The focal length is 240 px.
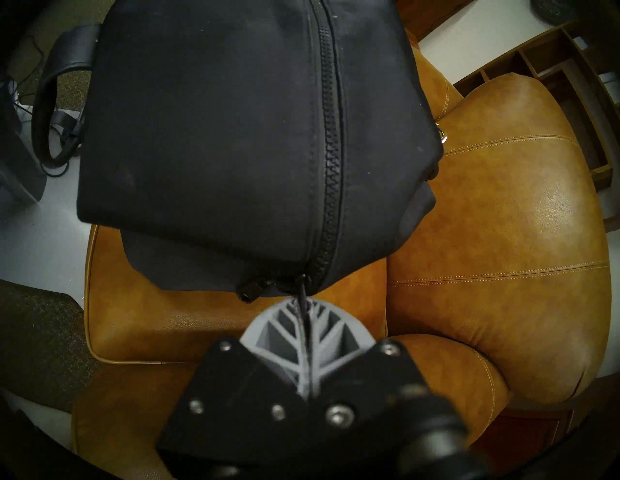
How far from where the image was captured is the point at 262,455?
4.1 cm

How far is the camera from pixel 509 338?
0.38m

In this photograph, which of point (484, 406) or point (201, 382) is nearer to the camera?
point (201, 382)

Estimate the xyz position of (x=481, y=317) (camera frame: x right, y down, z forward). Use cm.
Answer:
(34.0, 16.0, 41.2)

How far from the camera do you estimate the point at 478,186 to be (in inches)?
17.72

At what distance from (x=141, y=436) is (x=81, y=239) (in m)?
0.62

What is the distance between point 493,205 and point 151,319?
2.010ft

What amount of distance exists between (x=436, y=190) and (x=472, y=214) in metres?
0.10

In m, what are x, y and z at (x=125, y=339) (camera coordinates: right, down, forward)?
(-0.231, 0.134, 0.263)

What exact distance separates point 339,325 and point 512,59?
1.84 meters

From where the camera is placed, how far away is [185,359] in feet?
0.94

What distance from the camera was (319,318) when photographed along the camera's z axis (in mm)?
94

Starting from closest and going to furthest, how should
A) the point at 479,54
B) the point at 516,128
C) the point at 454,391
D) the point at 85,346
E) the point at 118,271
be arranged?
the point at 118,271
the point at 454,391
the point at 516,128
the point at 85,346
the point at 479,54

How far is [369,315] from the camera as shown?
1.498ft

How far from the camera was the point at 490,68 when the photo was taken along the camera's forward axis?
113.6 centimetres

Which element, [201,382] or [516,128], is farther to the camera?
[516,128]

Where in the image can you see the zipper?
[330,140]

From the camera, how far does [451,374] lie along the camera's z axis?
13.69 inches
